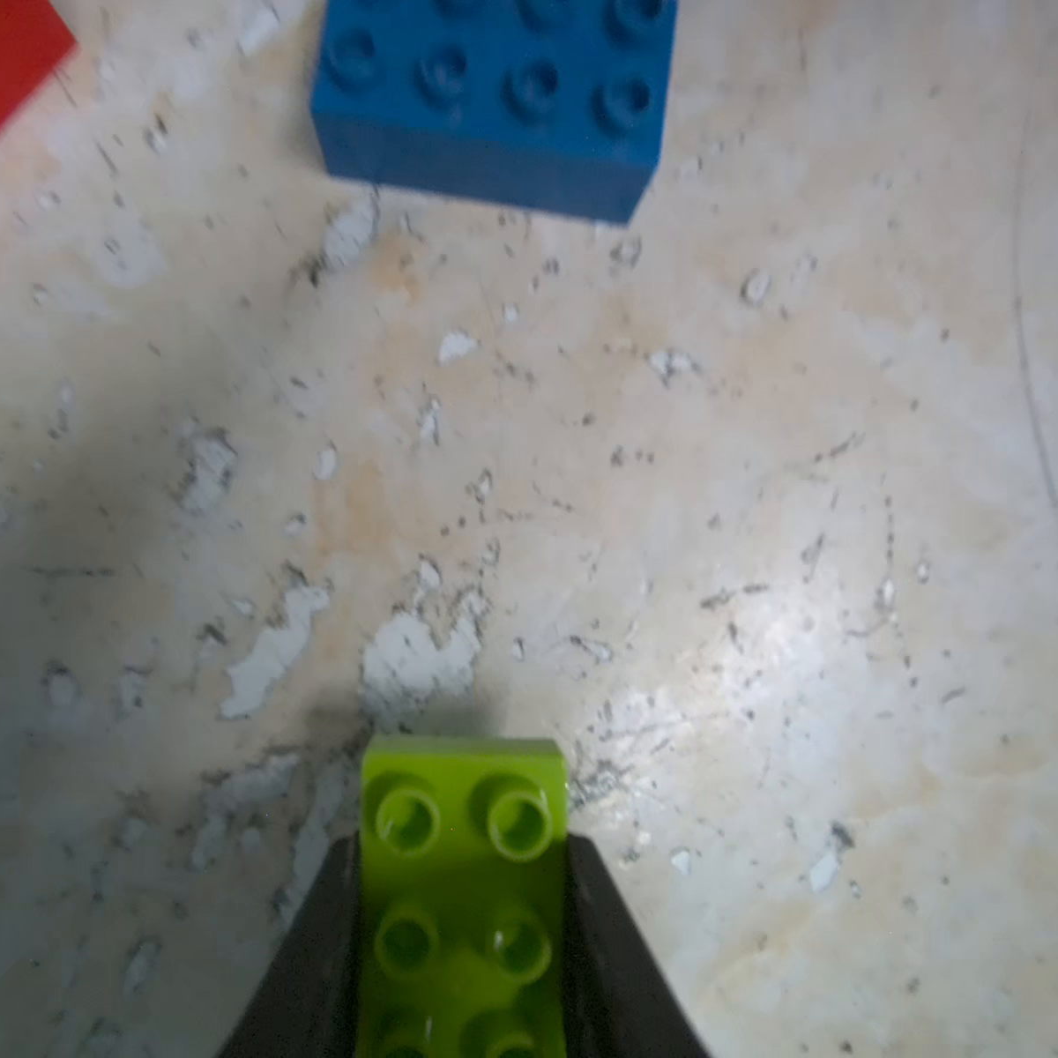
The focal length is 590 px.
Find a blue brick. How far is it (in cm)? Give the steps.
Location: (495, 100)
Endpoints: (318, 72), (664, 113)
Span in pixels = sqrt((664 - 318)^2 + (113 - 72)^2) = 348 px
Physical span ≈ 6.1 cm
Depth = focal length * physical span / span in pixels = 590 * 6.1 / 348 = 10.3 cm
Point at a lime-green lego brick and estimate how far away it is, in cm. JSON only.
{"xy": [466, 802], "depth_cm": 8.3}
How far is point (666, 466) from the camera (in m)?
0.120
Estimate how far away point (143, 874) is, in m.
0.113
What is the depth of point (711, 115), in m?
0.126
